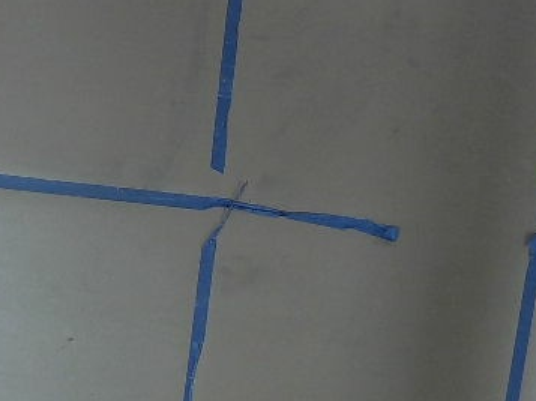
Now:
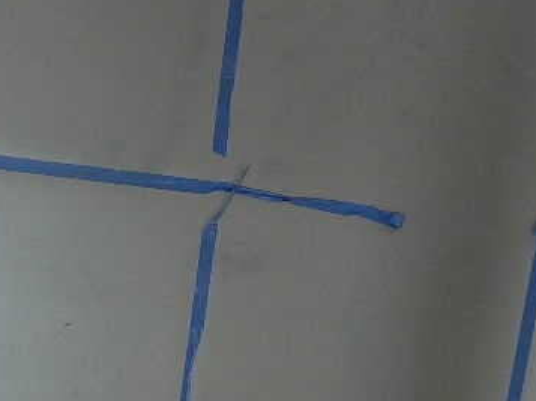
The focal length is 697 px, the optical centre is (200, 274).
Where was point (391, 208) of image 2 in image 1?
[386, 221]
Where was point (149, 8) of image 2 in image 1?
[147, 30]
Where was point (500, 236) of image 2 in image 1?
[494, 248]
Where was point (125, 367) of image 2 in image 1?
[127, 381]
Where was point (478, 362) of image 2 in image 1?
[474, 372]
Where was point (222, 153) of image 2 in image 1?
[221, 170]
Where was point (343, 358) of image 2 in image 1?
[341, 369]
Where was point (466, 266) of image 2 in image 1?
[461, 278]
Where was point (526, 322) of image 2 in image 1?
[521, 331]
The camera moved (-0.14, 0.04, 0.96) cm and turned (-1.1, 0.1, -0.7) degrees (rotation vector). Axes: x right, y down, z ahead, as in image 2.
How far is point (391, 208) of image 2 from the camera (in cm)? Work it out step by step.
Same point in image 1: (386, 221)
Lens distortion: small
Without the rotation = (386, 221) rotated by (1.1, -0.1, 0.7) degrees = (386, 210)
Disparity in x = 386 - 391 = -5 px, too small to triangulate
Depth by eye ≈ 49.4 cm
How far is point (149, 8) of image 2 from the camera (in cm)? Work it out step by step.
Same point in image 1: (147, 30)
Lens distortion: small
Without the rotation = (147, 30) rotated by (1.1, -0.1, 0.7) degrees = (148, 14)
Disparity in y = 14 - 8 = 6 px, too small to triangulate
Depth by eye ≈ 47.6 cm
